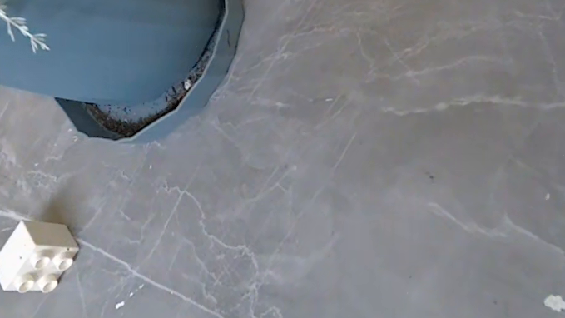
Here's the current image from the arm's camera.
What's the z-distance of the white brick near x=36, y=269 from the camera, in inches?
12.6 in.
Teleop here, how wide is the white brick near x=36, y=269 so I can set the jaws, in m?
0.037 m.
